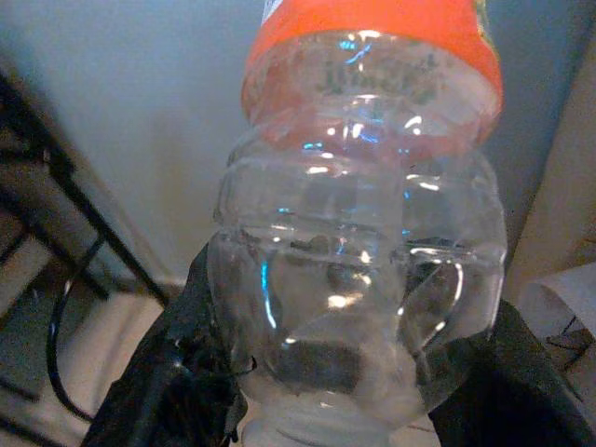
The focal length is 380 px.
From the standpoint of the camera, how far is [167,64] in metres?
0.490

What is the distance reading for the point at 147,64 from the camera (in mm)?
497

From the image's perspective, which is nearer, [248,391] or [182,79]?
[248,391]

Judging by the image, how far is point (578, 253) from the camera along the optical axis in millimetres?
353

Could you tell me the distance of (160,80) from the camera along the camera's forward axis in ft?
1.668

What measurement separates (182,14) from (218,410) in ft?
1.566

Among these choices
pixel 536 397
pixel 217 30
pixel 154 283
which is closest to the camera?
pixel 536 397

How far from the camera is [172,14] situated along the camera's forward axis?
0.440 metres

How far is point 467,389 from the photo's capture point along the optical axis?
6.6 cm

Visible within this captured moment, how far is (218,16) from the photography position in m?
0.427

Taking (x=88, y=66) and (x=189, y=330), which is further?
(x=88, y=66)

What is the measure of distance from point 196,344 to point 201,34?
0.466m

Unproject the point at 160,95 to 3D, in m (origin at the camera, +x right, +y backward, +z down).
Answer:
(-0.193, -0.527, -0.174)

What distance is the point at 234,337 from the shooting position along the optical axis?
0.220ft

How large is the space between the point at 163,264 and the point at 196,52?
1.694 ft

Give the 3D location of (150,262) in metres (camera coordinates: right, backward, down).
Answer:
(-0.336, -0.855, 0.096)

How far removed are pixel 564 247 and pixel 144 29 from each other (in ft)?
1.739

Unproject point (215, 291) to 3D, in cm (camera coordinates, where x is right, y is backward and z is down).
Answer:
(-1.5, -6.8, 1.3)

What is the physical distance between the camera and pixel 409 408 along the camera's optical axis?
0.218 feet

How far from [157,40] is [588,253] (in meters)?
0.526

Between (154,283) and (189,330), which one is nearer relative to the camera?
(189,330)

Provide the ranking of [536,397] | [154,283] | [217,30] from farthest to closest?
[154,283], [217,30], [536,397]
